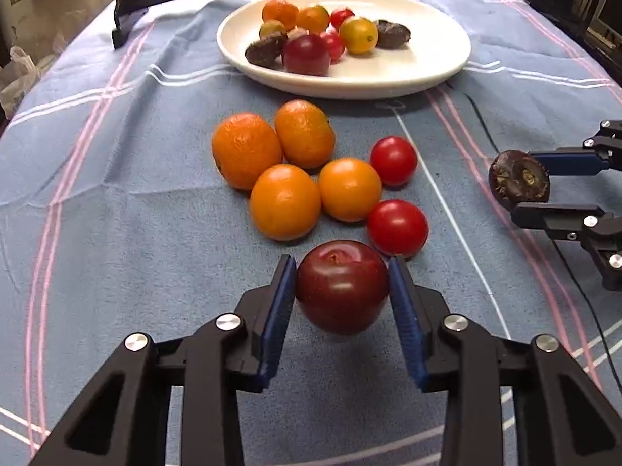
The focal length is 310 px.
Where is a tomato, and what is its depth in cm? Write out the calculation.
Position in the image: (396, 223)
Edge pixels: (367, 224), (428, 232)
Apparent size = sqrt((428 - 367)**2 + (232 - 224)**2) = 62 px
Real size ~ 3.1 cm
Distance from the camera = focal length * real size / apparent size = 310 * 3.1 / 62 = 15.5 cm
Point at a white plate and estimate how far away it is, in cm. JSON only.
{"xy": [439, 48], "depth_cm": 29.9}
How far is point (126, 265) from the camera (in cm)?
14.4
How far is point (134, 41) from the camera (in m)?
0.32
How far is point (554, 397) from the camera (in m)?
0.04
